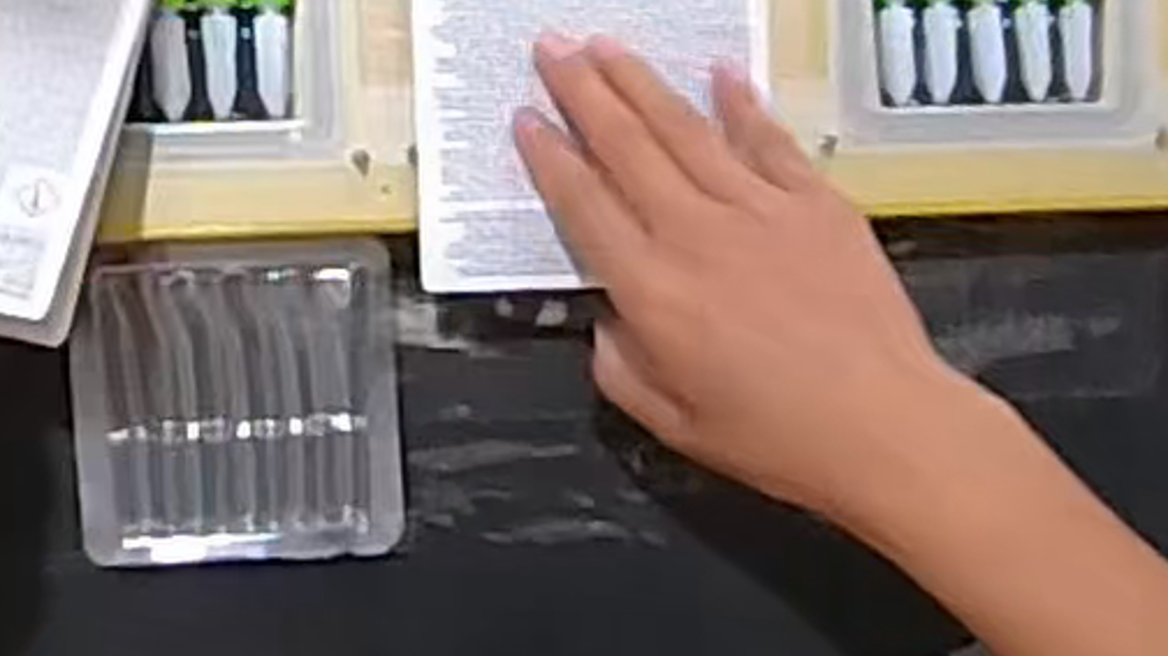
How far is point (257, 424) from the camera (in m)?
0.529
